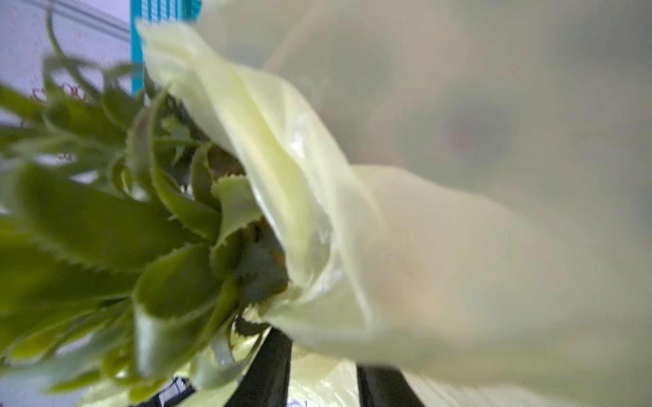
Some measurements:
The separation between the fingertips and the bag at (435, 133) measures 15 centimeters.
